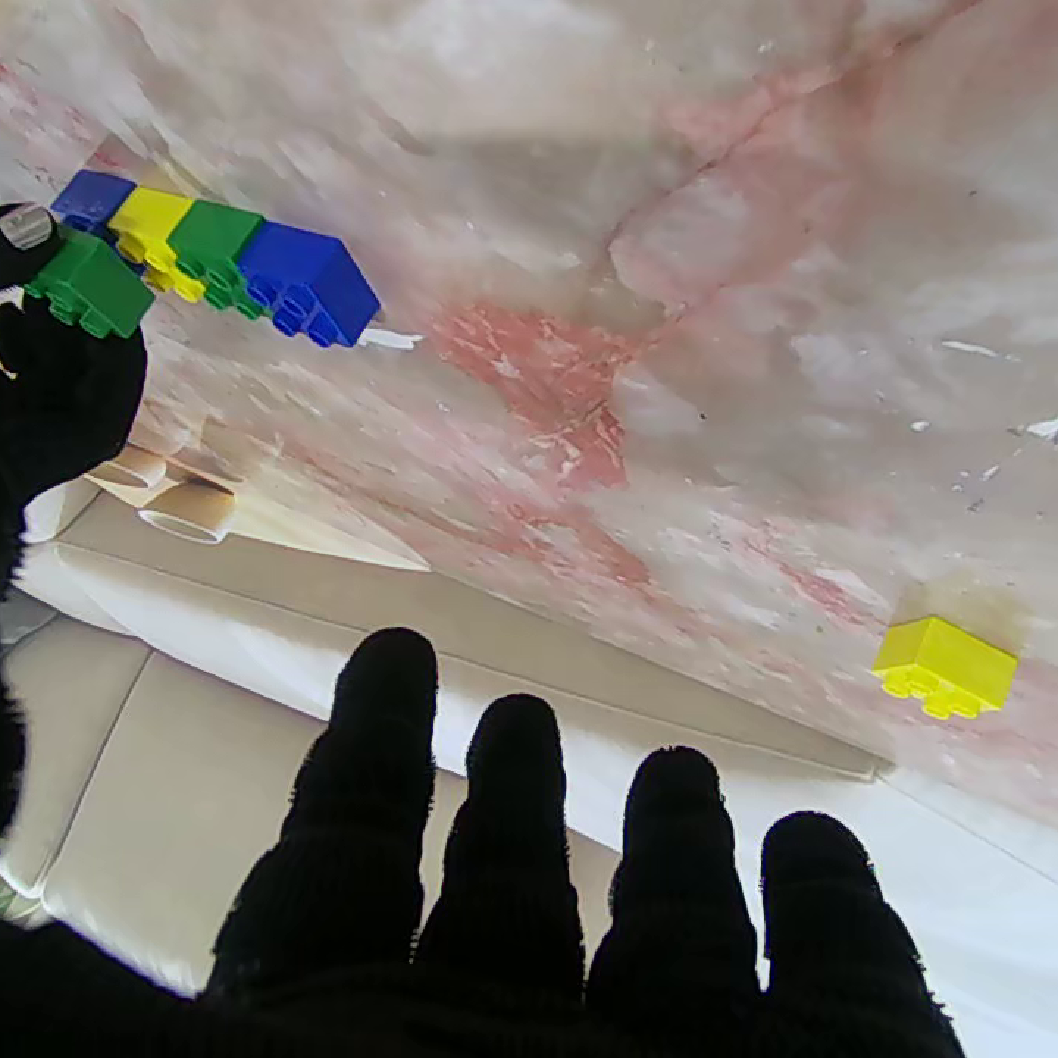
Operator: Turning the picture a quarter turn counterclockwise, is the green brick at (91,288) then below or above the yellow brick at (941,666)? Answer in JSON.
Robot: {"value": "below"}
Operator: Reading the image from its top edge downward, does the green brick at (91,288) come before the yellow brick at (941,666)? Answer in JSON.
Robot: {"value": "yes"}
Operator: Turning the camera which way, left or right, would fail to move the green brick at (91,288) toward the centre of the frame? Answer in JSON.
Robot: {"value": "right"}
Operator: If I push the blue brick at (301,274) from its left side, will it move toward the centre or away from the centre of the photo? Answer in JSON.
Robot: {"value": "toward the centre"}
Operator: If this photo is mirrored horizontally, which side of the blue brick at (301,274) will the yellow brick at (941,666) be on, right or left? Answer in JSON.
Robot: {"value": "left"}
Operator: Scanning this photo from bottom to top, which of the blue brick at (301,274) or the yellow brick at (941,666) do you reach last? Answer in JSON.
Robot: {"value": "the blue brick"}
